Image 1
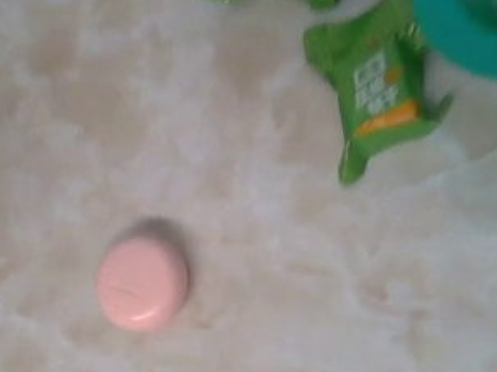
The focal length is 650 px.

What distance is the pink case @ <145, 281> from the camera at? 0.32 m
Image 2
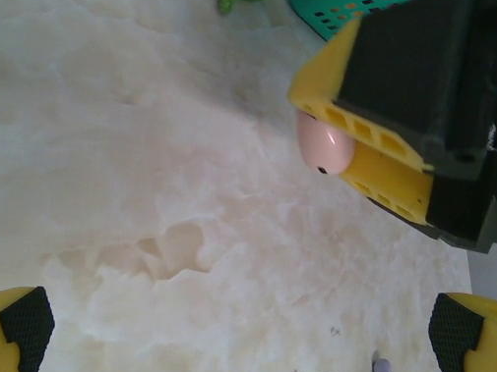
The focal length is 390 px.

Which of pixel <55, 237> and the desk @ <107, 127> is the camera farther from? The desk @ <107, 127>
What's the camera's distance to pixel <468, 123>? 0.11 m
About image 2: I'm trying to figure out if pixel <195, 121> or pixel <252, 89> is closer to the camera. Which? Pixel <195, 121>
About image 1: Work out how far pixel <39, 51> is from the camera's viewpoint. 0.41 m
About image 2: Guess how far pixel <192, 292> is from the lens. 0.20 m
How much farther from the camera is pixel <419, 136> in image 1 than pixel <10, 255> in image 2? 0.17 m
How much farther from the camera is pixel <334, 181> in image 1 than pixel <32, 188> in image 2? 0.17 m
